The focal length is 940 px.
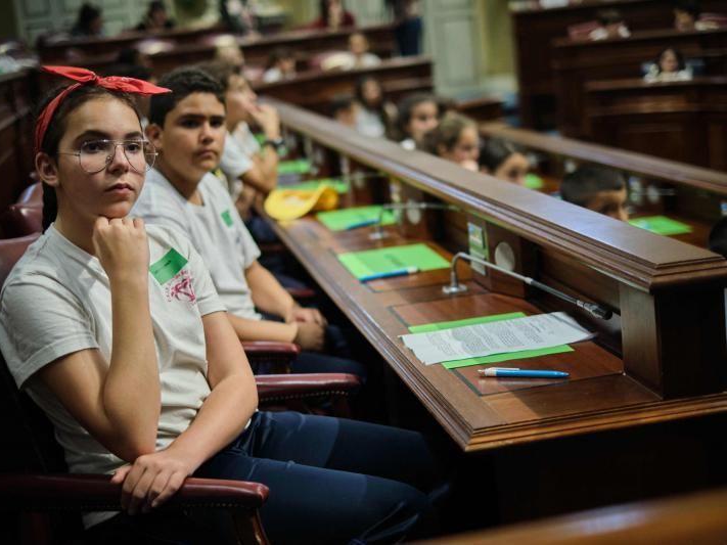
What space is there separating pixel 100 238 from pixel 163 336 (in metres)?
0.23

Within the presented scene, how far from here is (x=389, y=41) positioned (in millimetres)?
10419

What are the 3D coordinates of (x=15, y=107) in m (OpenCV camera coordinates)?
(-1.73, -0.82, 4.66)

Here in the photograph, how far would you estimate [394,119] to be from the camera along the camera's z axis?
20.4ft

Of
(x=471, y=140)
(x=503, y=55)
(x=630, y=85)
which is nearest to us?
(x=471, y=140)

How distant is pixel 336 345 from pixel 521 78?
7.27 metres

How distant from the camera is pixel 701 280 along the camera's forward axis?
5.32ft

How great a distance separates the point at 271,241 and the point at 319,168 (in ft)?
2.97

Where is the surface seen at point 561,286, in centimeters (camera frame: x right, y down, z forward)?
(47, 3, 224)

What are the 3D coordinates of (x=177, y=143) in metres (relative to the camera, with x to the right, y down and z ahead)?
(-0.52, -0.36, 2.62)

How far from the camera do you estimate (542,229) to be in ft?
6.93

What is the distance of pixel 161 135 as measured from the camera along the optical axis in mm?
2670

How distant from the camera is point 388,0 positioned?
11325 mm

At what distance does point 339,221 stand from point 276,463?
6.96 feet

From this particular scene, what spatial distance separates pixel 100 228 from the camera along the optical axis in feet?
5.32

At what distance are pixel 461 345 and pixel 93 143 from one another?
876 millimetres

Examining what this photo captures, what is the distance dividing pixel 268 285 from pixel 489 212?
0.85 metres

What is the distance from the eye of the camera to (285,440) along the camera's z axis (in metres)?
1.93

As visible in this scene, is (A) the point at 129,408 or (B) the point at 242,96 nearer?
(A) the point at 129,408

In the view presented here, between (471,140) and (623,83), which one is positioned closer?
(471,140)

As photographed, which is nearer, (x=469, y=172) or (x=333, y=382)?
(x=333, y=382)

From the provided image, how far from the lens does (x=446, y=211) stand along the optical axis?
10.6 ft

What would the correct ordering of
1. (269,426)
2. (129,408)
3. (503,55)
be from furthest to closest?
(503,55), (269,426), (129,408)
